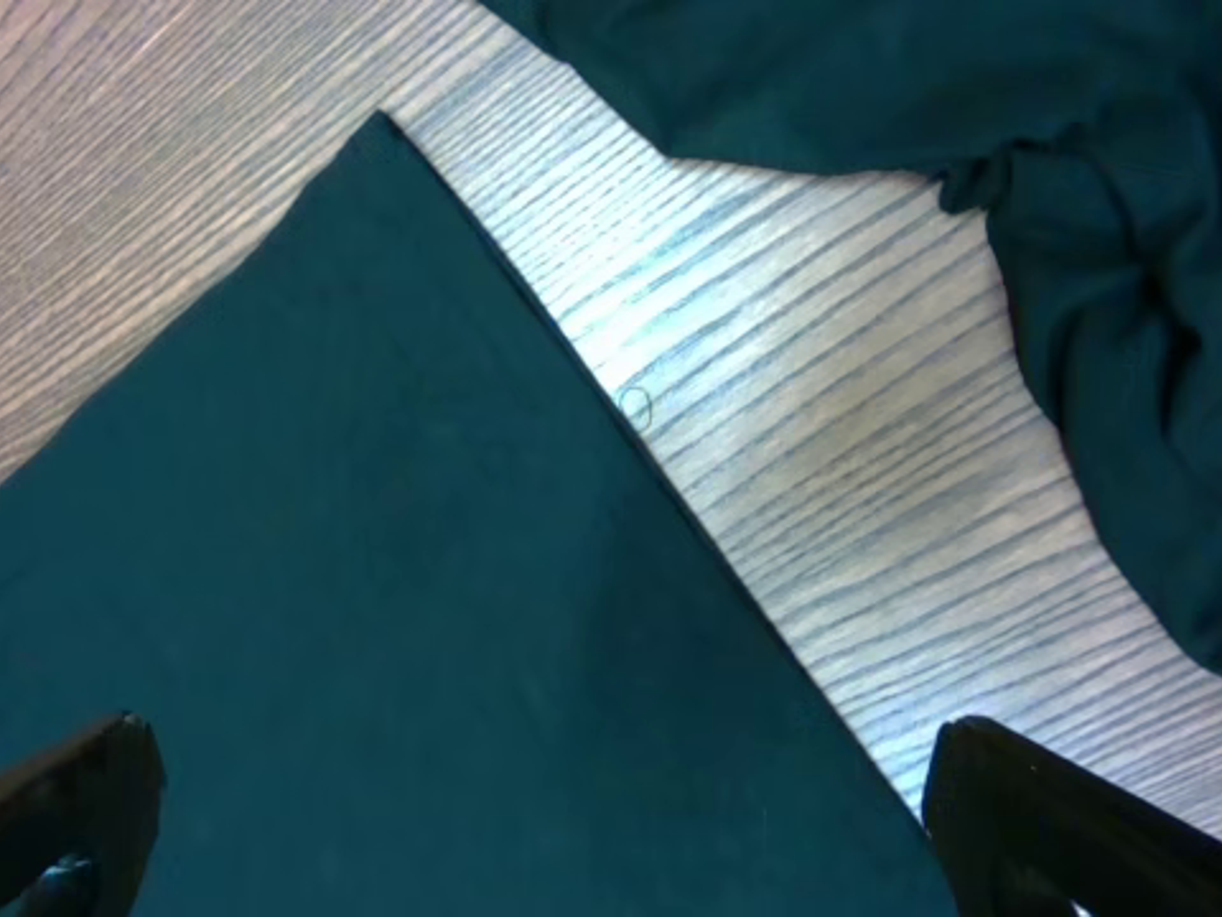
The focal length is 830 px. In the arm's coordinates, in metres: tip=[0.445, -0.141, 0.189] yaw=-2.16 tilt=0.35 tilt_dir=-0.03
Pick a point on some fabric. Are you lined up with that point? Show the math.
Fabric: at (1141, 123)
Spot straight below the gripper: (652, 485)
Gap right in the picture: about 0.129 m
Gap up in the picture: about 0.107 m
Picture right, in the arm's axes = (cos(yaw), sin(yaw)) = (cos(-2.16), sin(-2.16)) = (-0.556, -0.831)
Picture up, in the arm's axes = (-sin(yaw), cos(yaw)) = (0.831, -0.556)
Move = gap right * picture right + gap up * picture up = 0.129 * (-0.556, -0.831) + 0.107 * (0.831, -0.556) = (0.017, -0.167) m
New position = tip + move = (0.445, -0.141) + (0.017, -0.167) = (0.462, -0.308) m
Distance to move = sqrt(0.017^2 + (-0.167)^2) = 0.168 m
Lined up (within 0.02 m)? 0.168 >= 0.02, so no
